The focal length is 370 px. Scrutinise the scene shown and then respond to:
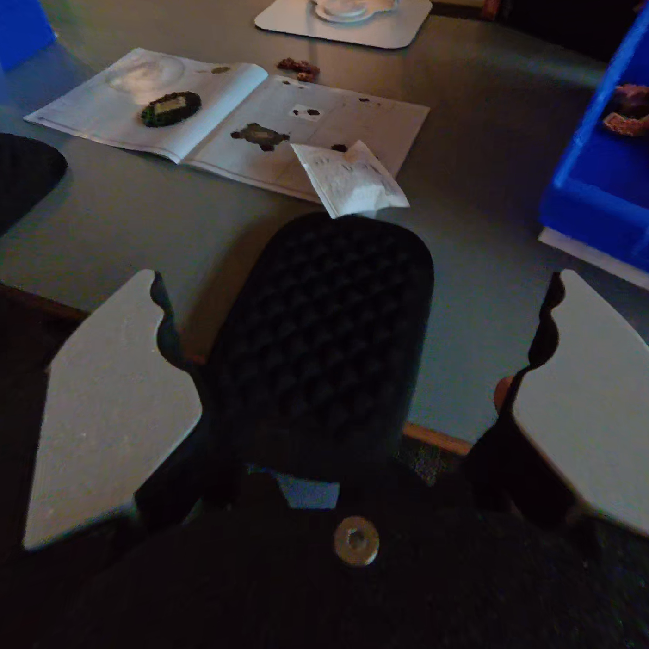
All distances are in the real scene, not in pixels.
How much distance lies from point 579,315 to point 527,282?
19.1 centimetres

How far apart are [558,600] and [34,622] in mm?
63

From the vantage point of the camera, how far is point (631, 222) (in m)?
0.205

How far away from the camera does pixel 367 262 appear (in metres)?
0.256

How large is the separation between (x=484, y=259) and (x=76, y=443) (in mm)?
269

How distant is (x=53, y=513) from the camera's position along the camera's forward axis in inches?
2.50

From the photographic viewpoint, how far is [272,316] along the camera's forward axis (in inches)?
9.57

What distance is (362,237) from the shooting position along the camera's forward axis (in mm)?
268

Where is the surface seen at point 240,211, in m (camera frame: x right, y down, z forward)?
(-0.069, -0.099, 0.317)

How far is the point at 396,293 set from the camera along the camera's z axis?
0.242 metres

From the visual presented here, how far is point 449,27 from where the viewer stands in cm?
45.5

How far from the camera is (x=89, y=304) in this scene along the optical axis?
28.5 cm

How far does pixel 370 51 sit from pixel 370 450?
479mm

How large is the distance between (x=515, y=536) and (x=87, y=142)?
470mm

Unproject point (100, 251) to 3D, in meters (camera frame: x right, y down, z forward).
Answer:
(-0.173, -0.060, 0.307)

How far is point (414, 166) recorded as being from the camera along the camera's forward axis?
32.6 cm

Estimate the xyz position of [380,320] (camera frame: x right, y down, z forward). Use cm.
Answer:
(3.7, -0.5, 23.4)

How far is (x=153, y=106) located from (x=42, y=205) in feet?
0.495
